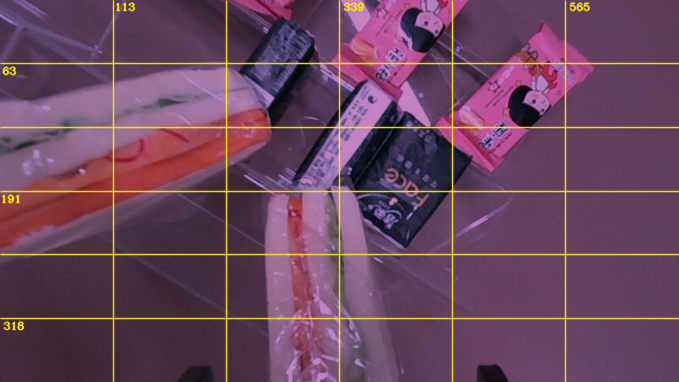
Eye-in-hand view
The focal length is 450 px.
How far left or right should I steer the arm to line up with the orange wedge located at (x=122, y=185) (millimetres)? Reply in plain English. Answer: Looks like 96 millimetres to the left.
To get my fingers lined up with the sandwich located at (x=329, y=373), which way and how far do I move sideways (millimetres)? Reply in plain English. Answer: It comes to 10 millimetres to the left.
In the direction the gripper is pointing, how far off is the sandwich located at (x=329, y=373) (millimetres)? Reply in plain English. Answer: Roughly 27 millimetres ahead of the tips.
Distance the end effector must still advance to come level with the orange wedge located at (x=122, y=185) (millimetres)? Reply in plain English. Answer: Around 38 millimetres forward.
